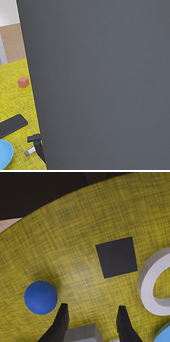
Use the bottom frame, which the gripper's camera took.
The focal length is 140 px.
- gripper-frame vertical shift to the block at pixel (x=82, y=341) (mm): 106 down
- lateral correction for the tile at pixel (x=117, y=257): right
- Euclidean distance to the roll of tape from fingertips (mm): 107
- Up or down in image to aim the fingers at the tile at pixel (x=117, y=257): up
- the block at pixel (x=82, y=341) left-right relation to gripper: left
